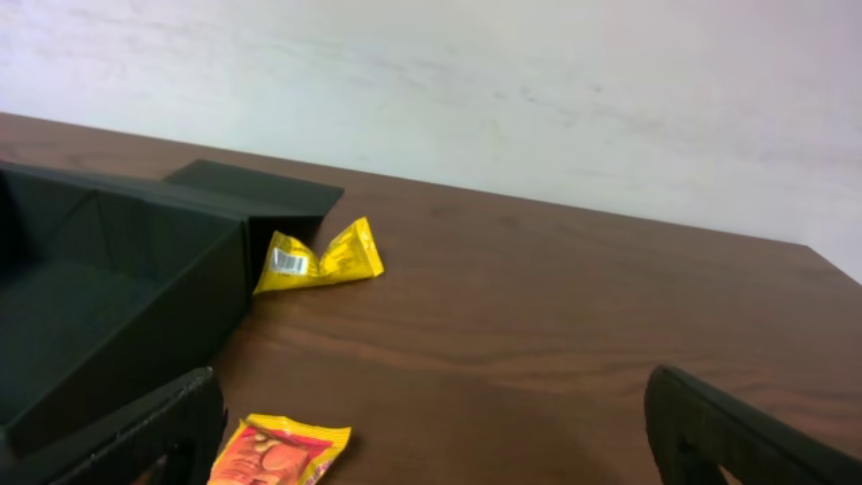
In the frame, is the box at [132, 253] right or left of the jaws?

left

Is the straight-line separation between the yellow snack packet at [348, 263] and the gripper's fingertips more than 70 cm? (yes/no)

No

Would the fingertips stop short of being level with the box at [132, 253] if the gripper moved 40 cm the way it points? (yes/no)

No

